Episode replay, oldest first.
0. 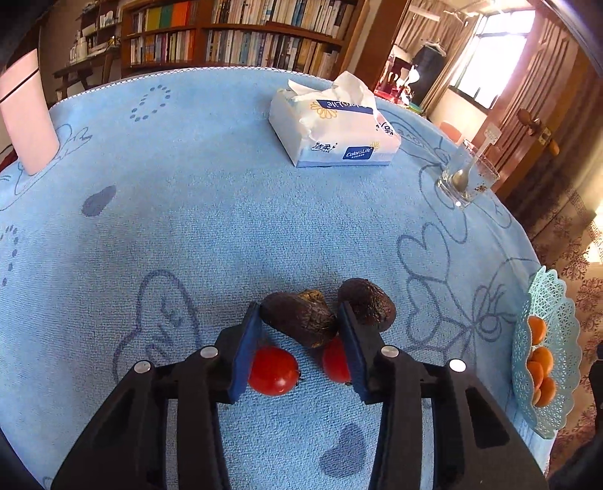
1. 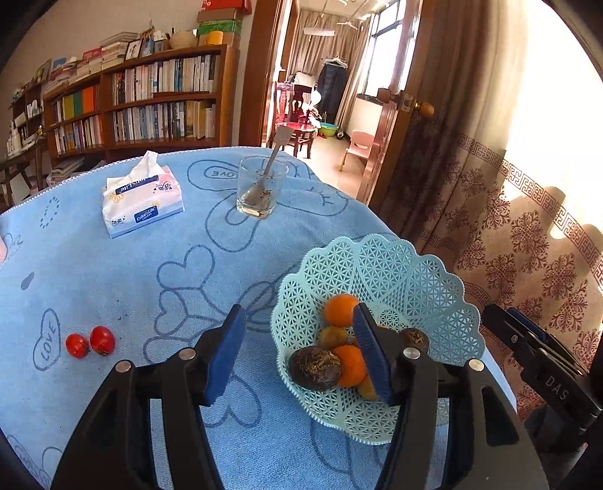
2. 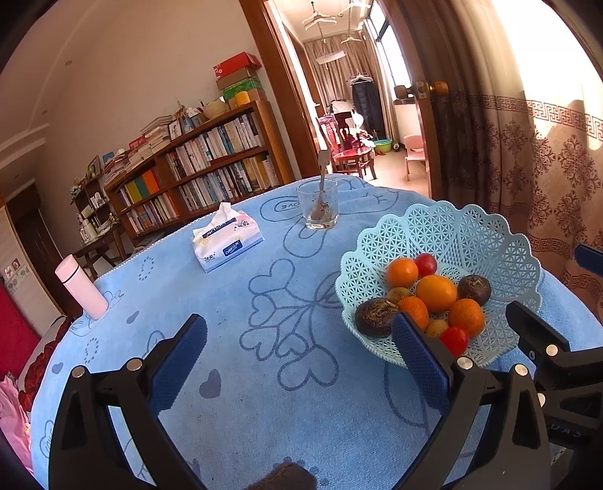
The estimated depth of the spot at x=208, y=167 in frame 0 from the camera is 177 millimeters.
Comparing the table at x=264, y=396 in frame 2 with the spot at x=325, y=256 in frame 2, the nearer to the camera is the table at x=264, y=396 in frame 2.
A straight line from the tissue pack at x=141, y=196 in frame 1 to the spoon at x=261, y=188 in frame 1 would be 175 millimeters long.
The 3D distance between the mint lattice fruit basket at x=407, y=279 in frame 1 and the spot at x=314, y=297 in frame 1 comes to 116 millimeters.
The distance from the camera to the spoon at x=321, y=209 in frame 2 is 389 millimeters.
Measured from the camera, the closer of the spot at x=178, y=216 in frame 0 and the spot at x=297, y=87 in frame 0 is the spot at x=178, y=216 in frame 0.
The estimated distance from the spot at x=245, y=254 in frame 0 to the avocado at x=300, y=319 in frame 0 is 62 millimeters.
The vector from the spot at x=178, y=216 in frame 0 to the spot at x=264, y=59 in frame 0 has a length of 1204 millimeters.
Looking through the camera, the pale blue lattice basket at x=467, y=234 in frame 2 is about 230 millimeters away.
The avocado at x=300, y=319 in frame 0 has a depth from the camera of 105 millimeters.
